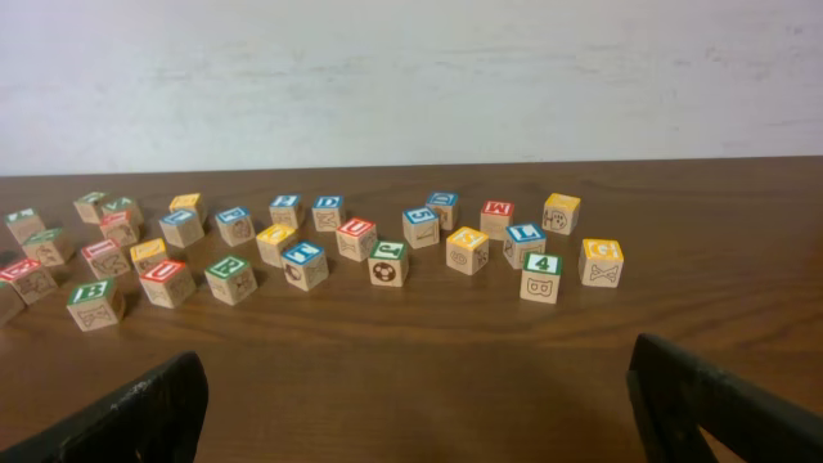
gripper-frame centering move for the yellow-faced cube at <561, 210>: 0.157 m right, then 0.089 m down.
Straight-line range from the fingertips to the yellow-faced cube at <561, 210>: 0.375 m.
